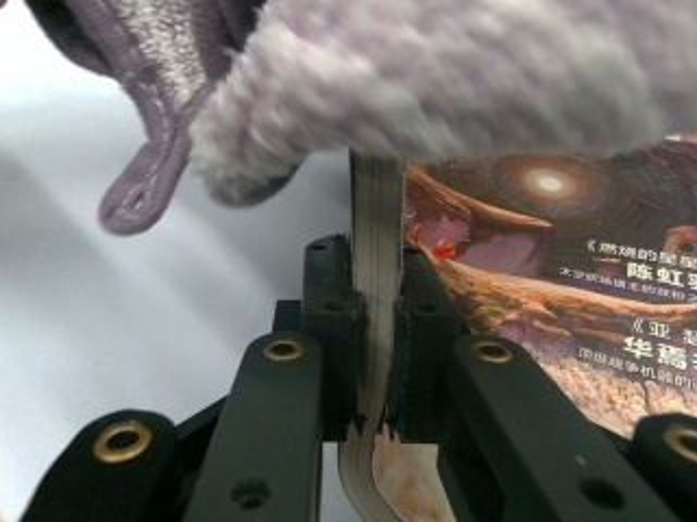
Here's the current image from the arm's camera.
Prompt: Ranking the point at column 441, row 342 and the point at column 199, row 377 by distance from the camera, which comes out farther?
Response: point at column 199, row 377

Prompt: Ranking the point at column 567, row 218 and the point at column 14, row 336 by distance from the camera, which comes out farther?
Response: point at column 567, row 218

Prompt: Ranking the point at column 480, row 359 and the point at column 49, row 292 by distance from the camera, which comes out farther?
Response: point at column 49, row 292

